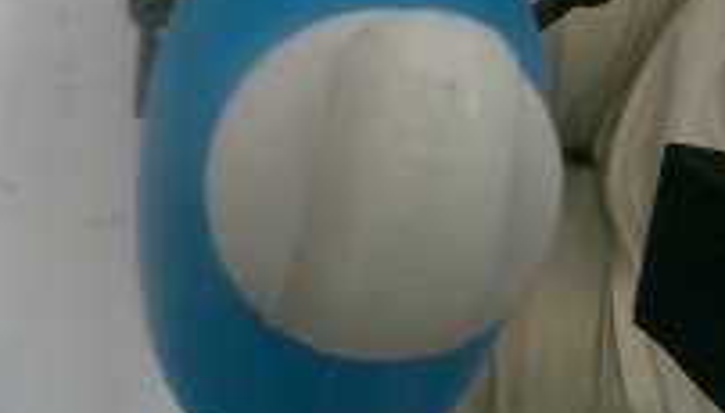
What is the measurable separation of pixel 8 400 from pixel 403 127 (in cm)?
33.4

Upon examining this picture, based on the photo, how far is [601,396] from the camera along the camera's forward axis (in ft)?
1.73

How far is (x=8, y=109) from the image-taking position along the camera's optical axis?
350 mm

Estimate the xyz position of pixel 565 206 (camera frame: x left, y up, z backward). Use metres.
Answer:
(-0.132, 0.002, -0.560)

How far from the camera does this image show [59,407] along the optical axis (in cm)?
36.9

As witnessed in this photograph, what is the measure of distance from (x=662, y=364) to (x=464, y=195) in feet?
1.45

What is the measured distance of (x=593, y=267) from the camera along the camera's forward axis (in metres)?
0.53

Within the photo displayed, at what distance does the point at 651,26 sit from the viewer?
50.7cm

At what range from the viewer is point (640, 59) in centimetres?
51.6

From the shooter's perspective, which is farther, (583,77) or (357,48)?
(583,77)

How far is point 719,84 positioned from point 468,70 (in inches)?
17.21

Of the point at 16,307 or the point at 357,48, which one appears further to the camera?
the point at 16,307

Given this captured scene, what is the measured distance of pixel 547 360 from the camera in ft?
1.72

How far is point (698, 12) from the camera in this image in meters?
0.49

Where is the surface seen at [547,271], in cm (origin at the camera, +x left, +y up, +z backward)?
(-11.2, -3.9, -53.0)
